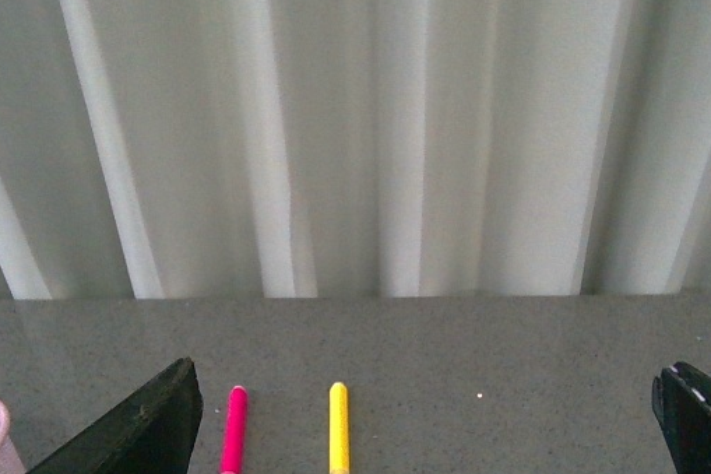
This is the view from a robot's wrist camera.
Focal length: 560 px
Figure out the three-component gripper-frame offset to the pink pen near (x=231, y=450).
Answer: left by 121 millimeters / down by 284 millimeters / forward by 224 millimeters
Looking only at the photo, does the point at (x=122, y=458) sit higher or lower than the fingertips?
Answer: lower
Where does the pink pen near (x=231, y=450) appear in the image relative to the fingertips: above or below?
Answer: below
